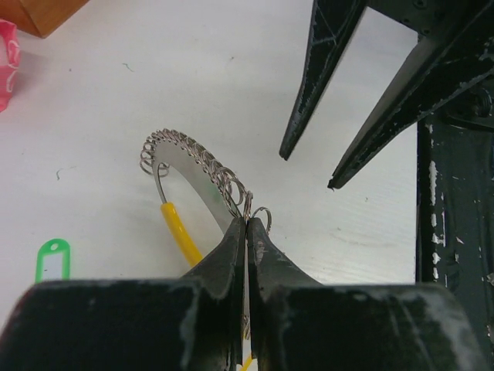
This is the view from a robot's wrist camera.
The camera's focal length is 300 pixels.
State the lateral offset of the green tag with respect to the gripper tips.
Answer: Left 14.5 centimeters.
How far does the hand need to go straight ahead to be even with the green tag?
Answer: ~2.3 centimeters.
